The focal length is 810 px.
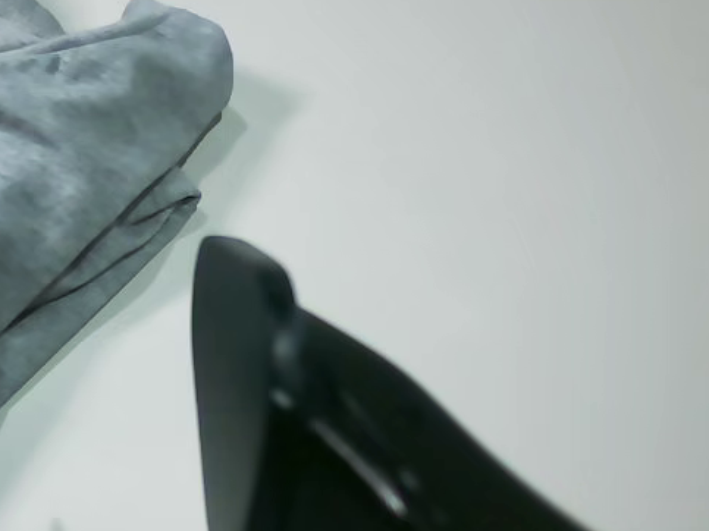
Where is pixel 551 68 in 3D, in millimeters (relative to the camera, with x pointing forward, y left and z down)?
(370, -74, -78)

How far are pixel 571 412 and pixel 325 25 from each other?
0.185 m

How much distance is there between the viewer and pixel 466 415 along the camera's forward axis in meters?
0.291

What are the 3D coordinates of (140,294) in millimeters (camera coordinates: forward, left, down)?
(289, 78, 10)

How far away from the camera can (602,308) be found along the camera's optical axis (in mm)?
321

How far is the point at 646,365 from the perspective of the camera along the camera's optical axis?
0.313 metres

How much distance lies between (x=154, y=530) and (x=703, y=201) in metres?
0.238

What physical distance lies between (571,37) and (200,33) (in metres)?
0.161

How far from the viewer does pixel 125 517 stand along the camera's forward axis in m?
0.250

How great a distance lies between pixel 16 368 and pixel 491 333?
0.549ft

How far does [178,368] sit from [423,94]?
0.506 feet

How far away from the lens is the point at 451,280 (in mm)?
315

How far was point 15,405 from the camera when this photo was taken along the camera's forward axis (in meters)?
0.258

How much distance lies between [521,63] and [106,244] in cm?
18.9

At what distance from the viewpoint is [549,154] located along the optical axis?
350 millimetres

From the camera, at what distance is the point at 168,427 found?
267 mm

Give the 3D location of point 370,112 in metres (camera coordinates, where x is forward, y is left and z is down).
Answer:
(0.345, -0.004, -0.061)

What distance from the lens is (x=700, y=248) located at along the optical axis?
340mm
